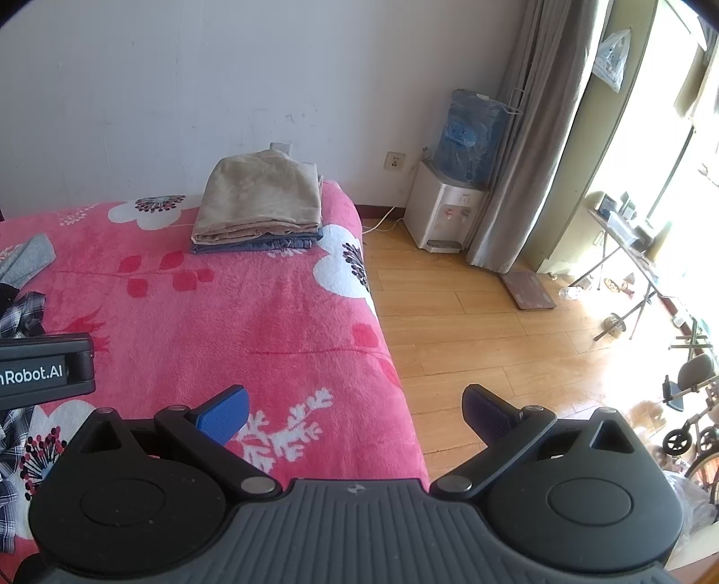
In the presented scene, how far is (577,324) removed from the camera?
1327 millimetres

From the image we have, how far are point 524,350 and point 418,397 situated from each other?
516mm

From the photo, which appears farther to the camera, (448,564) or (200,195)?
(200,195)

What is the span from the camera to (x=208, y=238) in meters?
0.51

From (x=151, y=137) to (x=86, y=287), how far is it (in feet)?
3.26

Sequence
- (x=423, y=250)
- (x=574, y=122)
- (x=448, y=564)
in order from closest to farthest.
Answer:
(x=448, y=564), (x=574, y=122), (x=423, y=250)

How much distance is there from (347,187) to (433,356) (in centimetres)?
85.5

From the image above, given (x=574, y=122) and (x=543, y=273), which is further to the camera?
(x=543, y=273)

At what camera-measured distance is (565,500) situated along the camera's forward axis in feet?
0.15

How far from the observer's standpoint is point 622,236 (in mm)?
1021

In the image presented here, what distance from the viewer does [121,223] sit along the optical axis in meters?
0.53

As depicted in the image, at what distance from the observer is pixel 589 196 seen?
1132 millimetres

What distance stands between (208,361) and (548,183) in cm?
126.1

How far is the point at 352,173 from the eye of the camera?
1417 millimetres

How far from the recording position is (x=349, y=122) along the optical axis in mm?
1228

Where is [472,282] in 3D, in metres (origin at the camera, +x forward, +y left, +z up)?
(1.407, -0.513, 0.102)

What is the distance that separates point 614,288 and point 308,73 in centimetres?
200.0

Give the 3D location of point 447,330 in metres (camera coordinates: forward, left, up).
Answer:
(1.206, -0.341, -0.091)

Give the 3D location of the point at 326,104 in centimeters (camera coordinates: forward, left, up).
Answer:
(115.1, 11.6, 80.3)

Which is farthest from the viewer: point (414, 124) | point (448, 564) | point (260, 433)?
point (414, 124)

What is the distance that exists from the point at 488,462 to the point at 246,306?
43.5cm

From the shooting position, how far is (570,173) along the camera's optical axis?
1.09 meters
